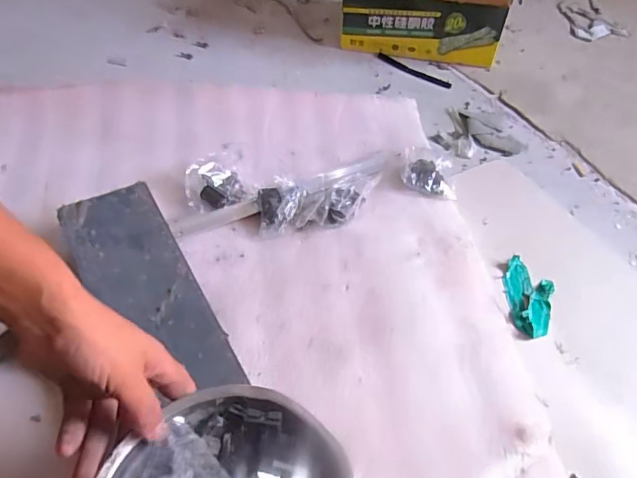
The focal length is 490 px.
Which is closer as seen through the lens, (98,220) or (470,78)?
(98,220)

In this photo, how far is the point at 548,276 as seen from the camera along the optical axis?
0.635m

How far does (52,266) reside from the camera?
0.361 meters

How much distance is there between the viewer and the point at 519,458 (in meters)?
0.484

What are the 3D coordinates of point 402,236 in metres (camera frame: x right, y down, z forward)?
(0.110, -0.005, 0.637)

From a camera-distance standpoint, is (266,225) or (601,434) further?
(266,225)

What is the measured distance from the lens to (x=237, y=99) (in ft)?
2.632

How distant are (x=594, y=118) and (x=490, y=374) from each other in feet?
1.984

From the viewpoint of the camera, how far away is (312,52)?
0.971m

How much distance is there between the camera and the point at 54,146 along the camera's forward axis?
0.751m

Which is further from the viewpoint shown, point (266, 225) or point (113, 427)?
point (266, 225)

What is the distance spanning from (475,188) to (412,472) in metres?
0.426

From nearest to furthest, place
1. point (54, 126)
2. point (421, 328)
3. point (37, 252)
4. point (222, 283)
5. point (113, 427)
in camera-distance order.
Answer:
point (37, 252) < point (113, 427) < point (421, 328) < point (222, 283) < point (54, 126)

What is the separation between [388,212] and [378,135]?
0.185m

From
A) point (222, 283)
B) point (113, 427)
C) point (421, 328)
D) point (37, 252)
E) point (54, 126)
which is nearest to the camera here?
point (37, 252)

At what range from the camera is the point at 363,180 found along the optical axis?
67.3cm

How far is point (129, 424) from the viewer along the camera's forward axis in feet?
1.242

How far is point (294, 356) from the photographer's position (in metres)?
0.546

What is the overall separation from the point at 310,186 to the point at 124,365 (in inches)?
15.07

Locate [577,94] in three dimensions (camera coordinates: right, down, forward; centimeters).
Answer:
(51.7, -28.8, 92.7)

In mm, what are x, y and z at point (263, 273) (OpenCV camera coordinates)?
(-66, 40, 620)

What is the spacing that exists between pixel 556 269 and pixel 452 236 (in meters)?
0.152

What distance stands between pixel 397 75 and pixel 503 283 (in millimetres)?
489
